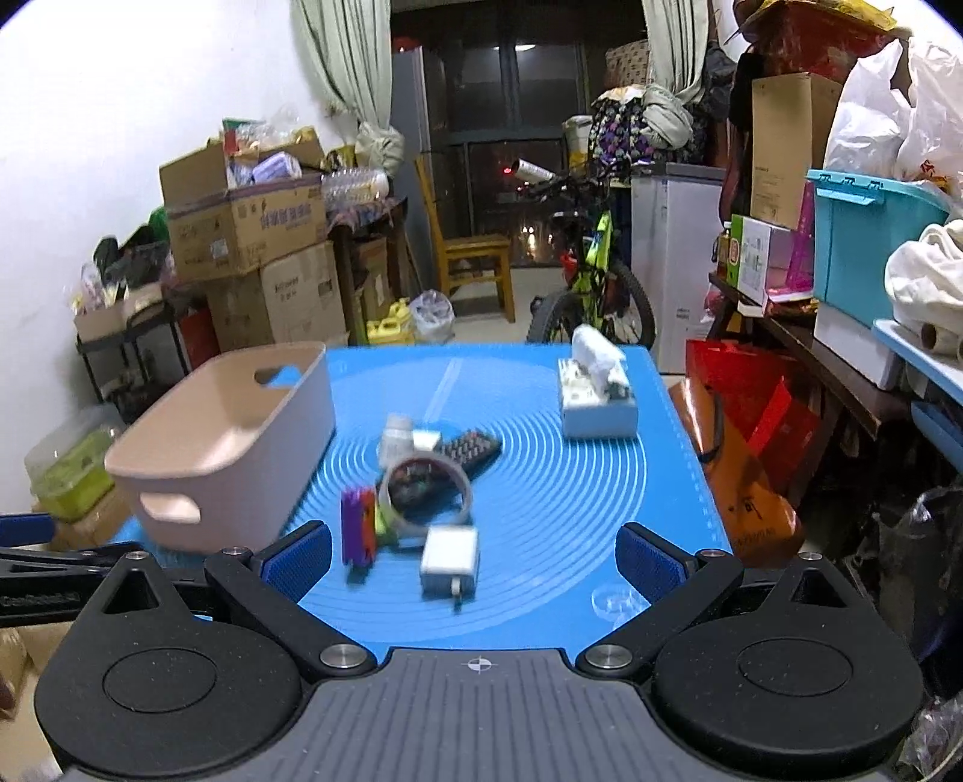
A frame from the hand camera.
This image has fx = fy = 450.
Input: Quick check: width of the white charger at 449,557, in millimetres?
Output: about 47 millimetres
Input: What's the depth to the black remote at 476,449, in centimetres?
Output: about 50.1 centimetres
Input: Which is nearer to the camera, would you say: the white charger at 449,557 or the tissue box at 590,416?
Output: the white charger
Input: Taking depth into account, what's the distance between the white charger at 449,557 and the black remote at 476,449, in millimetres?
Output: about 168 millimetres
